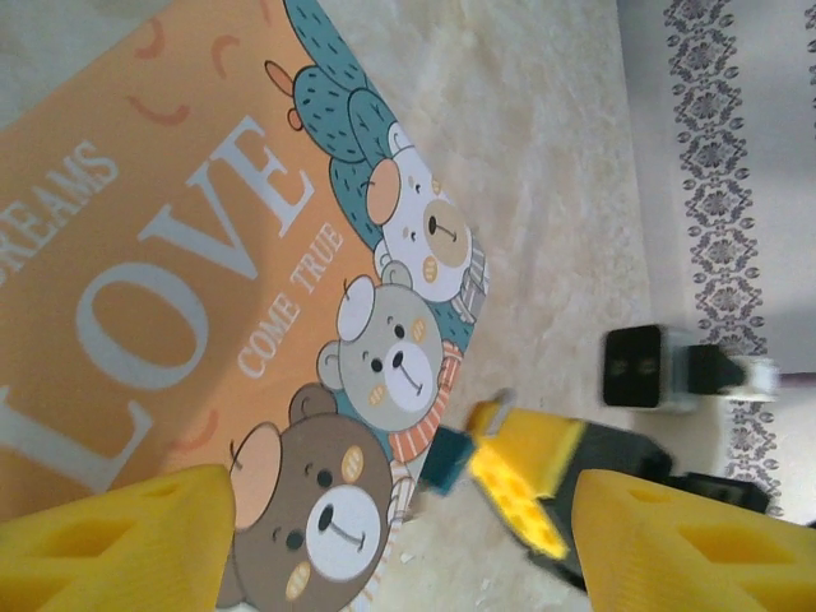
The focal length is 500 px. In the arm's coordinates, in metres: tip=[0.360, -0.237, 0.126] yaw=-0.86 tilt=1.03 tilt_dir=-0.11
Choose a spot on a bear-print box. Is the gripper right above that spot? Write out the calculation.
Bear-print box: at (154, 282)
Spot straight below the gripper: (282, 473)
Offset right in the picture: about -0.033 m
Offset up in the picture: about 0.040 m
Picture right, in the arm's axes = (cos(yaw), sin(yaw)) = (cos(-0.86), sin(-0.86)) = (0.652, -0.758)
Picture up, in the arm's axes = (-sin(yaw), cos(yaw)) = (0.758, 0.652)
Move = offset right * picture right + offset up * picture up = -0.033 * (0.652, -0.758) + 0.040 * (0.758, 0.652) = (0.009, 0.051) m
New position = tip + move = (0.360, -0.237) + (0.009, 0.051) = (0.369, -0.186) m
Distance to move = sqrt(0.009^2 + 0.051^2) = 0.052 m
Lined up (within 0.02 m)? 0.052 >= 0.02, so no
